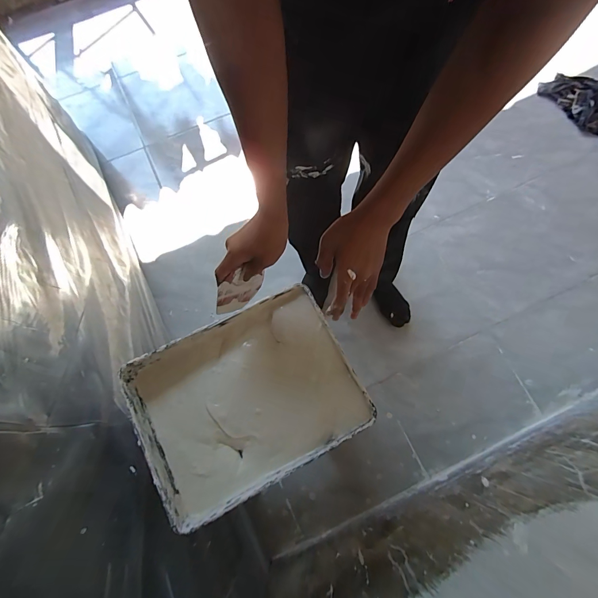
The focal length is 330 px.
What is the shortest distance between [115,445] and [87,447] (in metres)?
0.059

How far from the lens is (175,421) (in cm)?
56.7

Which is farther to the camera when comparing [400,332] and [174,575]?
[400,332]

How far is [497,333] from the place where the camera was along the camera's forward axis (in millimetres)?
1050

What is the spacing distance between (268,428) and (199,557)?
0.271m

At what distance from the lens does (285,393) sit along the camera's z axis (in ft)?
1.878

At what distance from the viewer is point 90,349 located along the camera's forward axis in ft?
1.895

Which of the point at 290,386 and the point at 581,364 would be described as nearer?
the point at 290,386

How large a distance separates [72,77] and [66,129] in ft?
2.033

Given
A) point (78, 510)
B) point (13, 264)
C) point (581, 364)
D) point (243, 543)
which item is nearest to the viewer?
point (78, 510)

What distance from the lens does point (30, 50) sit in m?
1.367

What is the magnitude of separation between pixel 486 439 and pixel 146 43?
6.803 feet

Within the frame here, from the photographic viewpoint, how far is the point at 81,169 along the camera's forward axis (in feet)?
3.256

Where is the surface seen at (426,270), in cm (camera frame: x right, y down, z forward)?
(43.2, -9.6, 110.6)

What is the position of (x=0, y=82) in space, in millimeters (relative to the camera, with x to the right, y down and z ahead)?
(-706, -513, 776)

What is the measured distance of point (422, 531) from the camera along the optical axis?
0.710 m

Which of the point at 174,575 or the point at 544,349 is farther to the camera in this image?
the point at 544,349

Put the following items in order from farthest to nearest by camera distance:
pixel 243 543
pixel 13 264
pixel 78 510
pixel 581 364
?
1. pixel 581 364
2. pixel 243 543
3. pixel 13 264
4. pixel 78 510

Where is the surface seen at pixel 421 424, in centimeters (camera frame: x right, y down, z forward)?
(37.1, 38.1, 99.4)

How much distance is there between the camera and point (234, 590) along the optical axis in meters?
0.629

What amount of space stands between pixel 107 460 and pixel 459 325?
1003 millimetres

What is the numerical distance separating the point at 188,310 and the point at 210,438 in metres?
0.601

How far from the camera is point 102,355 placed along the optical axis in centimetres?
59.8
